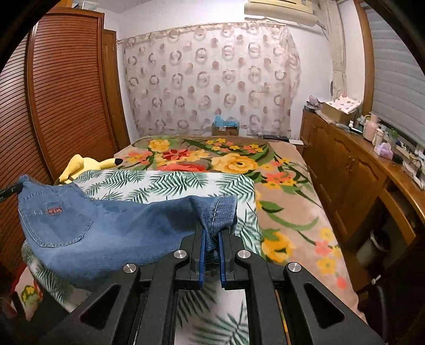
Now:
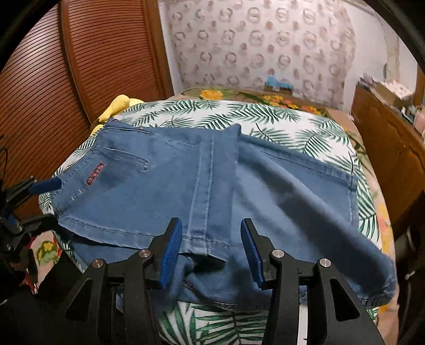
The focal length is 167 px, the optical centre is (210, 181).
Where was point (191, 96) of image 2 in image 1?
[140, 149]
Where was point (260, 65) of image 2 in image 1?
[208, 106]
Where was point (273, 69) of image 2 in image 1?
[220, 109]
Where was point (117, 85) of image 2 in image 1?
[73, 142]
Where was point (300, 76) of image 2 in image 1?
[246, 111]
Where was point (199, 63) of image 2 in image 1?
[151, 109]
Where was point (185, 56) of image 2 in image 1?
[138, 102]
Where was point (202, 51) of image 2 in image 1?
[154, 97]
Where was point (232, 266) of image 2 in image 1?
hidden
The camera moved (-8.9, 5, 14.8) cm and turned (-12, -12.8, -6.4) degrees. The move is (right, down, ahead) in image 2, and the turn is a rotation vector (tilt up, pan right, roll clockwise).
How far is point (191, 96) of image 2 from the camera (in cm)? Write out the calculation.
Same point in image 1: (140, 149)
Lens distortion: too large to triangulate
Depth: about 120.1 cm
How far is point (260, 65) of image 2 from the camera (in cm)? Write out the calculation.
Same point in image 1: (208, 106)
Lens distortion: too large to triangulate
Depth: about 157.0 cm
